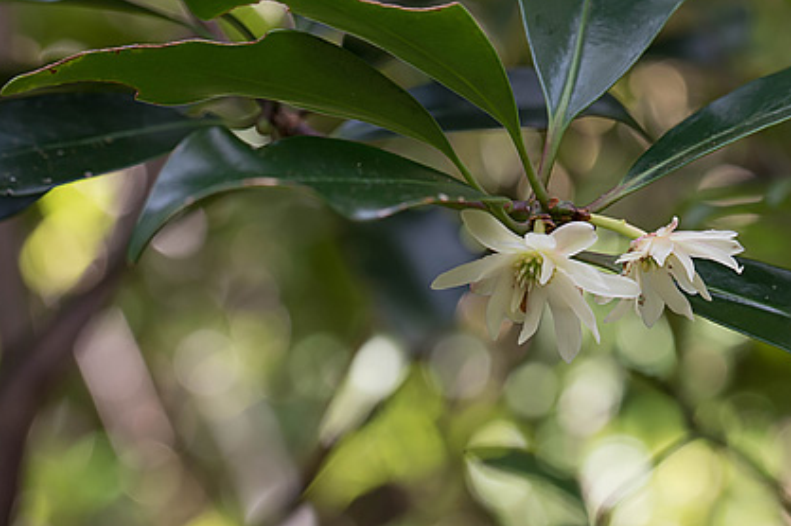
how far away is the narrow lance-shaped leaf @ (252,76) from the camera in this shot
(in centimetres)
about 22.5 cm

